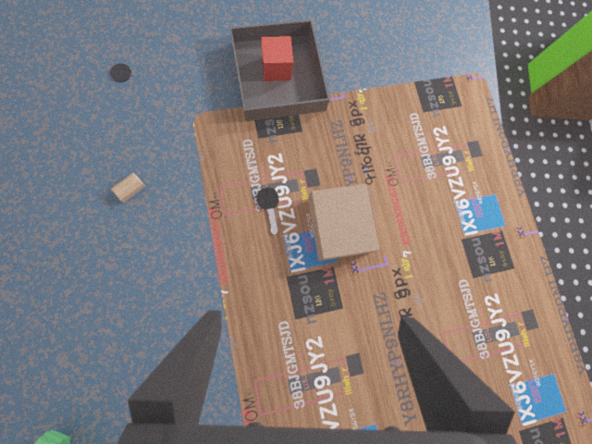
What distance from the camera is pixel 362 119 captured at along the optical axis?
38.5 cm

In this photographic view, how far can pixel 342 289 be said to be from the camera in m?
0.345

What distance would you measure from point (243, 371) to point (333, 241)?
0.159 metres

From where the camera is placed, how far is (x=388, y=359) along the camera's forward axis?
0.336m

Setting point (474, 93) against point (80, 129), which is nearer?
point (80, 129)

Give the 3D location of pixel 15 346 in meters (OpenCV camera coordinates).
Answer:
(-0.272, 0.121, 0.307)

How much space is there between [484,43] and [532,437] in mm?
473

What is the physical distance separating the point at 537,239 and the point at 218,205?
0.375m

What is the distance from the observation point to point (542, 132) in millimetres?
1298

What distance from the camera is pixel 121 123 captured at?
0.358m

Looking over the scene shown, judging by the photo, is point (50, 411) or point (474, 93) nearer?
point (50, 411)

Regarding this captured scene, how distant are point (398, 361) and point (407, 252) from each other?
0.116 m

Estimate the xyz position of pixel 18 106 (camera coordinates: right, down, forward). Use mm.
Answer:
(-308, -127, 351)

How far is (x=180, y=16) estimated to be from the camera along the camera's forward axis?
39.0 centimetres

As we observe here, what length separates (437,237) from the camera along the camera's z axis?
1.199ft

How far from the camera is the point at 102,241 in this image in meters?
0.332

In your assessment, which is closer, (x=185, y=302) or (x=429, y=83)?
(x=185, y=302)
